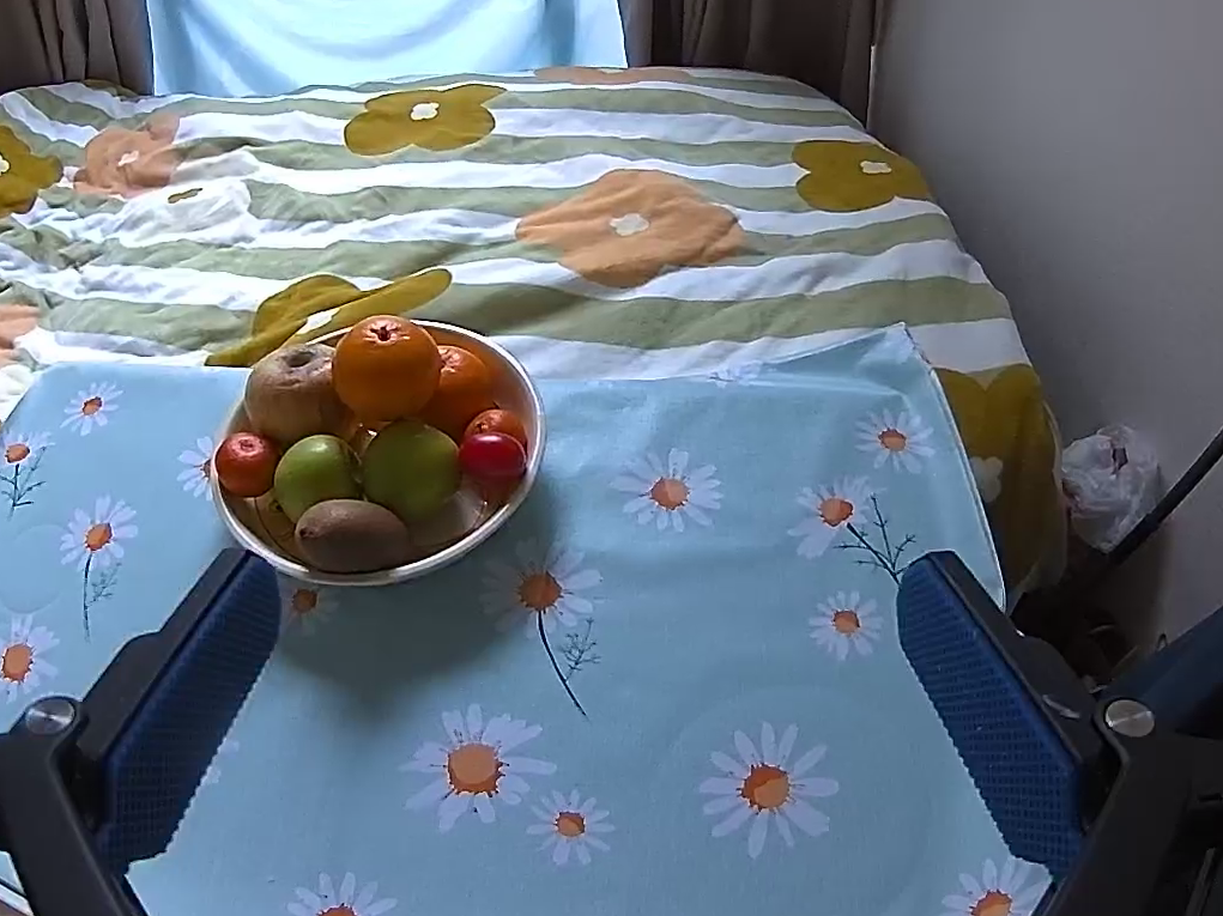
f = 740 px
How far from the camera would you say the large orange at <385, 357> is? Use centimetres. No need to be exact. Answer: approx. 37 cm
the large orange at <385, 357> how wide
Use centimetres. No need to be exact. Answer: approx. 6 cm
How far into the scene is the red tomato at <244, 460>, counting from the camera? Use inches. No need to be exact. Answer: approx. 15 in
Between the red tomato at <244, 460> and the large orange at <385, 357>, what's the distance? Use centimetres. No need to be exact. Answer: approx. 10 cm
